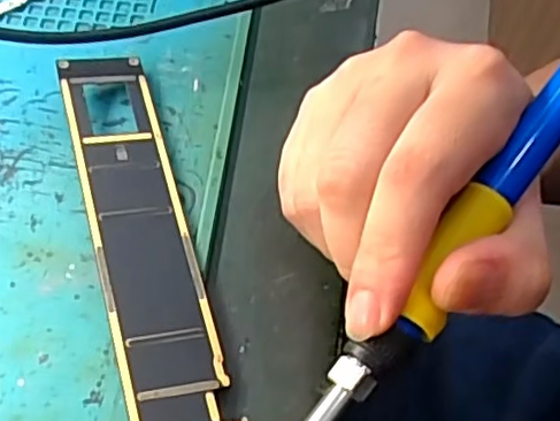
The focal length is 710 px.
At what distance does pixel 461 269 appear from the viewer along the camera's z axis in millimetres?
195

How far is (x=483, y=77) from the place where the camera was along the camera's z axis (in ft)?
0.697

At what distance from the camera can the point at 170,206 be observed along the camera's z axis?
10.47 inches

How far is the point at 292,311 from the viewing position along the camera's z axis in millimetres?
254

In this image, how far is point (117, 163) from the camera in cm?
27.1

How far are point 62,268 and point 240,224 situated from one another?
69 mm

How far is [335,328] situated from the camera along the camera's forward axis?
251 mm

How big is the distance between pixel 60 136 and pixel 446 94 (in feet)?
0.512

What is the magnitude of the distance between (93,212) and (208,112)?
7.0cm

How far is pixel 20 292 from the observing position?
24.6cm

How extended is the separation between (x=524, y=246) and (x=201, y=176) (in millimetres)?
126

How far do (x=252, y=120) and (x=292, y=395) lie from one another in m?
0.118

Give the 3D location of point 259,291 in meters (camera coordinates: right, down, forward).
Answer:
(-0.008, 0.030, 0.258)

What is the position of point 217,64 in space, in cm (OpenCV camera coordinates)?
(-2.8, -6.2, 31.3)

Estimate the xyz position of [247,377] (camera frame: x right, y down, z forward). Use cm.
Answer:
(-1.1, 5.7, 23.9)

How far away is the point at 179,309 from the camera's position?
242 millimetres

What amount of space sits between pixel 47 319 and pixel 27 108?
0.099 metres

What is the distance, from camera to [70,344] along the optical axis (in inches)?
9.32
